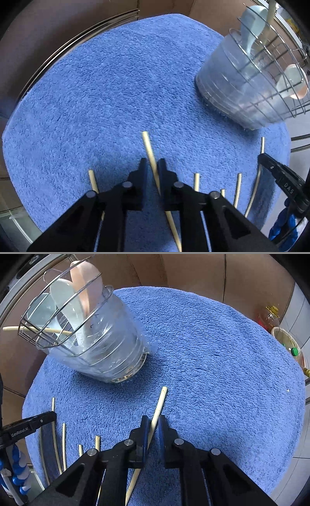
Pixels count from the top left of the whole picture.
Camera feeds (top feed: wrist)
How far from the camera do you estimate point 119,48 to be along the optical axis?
0.570 feet

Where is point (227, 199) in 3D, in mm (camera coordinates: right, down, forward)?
(122, 113, 142)

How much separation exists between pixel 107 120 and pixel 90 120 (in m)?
0.03

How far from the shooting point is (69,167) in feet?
0.40

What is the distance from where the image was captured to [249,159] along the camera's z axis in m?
0.16

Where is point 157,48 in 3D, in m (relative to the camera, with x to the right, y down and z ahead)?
(0.008, -0.153, 0.185)

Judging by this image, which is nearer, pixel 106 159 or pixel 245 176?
pixel 106 159

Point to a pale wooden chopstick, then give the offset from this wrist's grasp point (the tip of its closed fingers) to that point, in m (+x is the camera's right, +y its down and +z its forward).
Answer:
(148, 147), offset (-0.006, -0.014, 0.013)

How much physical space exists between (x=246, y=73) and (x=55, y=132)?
9.59 inches

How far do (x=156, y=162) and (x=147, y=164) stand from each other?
0.035 feet

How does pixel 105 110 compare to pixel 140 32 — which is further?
pixel 140 32

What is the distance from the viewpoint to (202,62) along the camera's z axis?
193mm

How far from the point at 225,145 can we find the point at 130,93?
0.533 feet

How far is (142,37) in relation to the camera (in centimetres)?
18.8

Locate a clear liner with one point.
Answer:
(247, 85)

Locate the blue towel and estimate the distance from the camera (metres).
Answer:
(106, 87), 0.153 metres

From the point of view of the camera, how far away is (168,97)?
16.2cm

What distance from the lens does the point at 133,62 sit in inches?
6.68

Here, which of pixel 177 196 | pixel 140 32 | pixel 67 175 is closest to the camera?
pixel 177 196

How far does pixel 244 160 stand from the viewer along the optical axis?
0.16m
